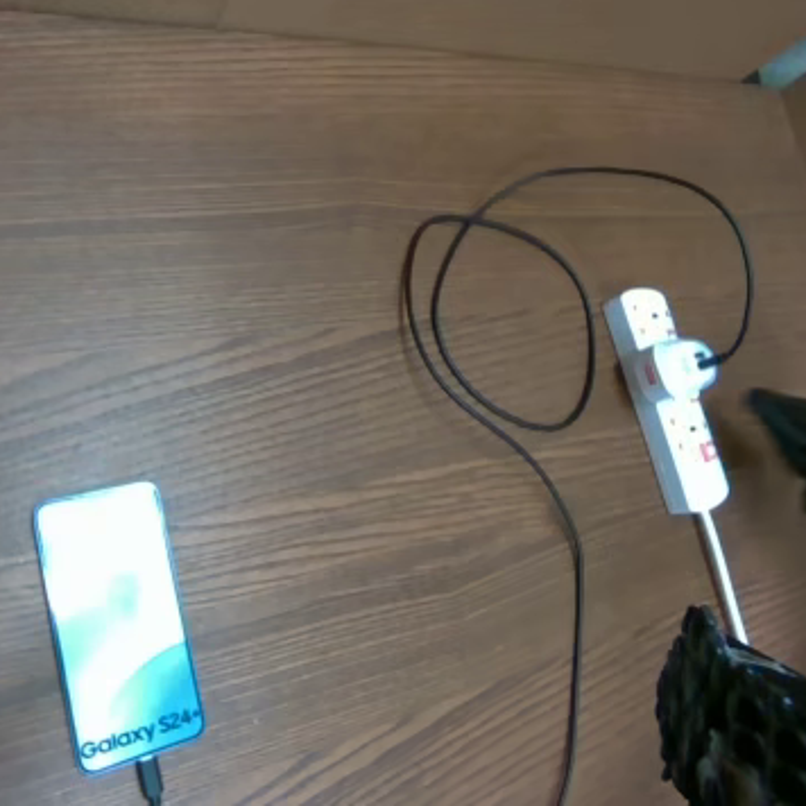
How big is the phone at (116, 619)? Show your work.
Actual size ≈ 16.0 cm
Endpoints: (91, 491), (144, 757)
Apparent size = √((144 − 91)² + (757 − 491)²) = 271 px
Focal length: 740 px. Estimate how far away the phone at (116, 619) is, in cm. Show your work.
Distance = focal length × actual size ÷ apparent size = 740 × 16.0 ÷ 271 = 43.7 cm
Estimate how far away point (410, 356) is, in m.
0.586
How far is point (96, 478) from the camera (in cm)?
46.3
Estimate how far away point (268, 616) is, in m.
0.488
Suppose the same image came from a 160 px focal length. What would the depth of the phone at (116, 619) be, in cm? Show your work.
Distance = focal length × actual size ÷ apparent size = 160 × 16.0 ÷ 271 = 9.4 cm
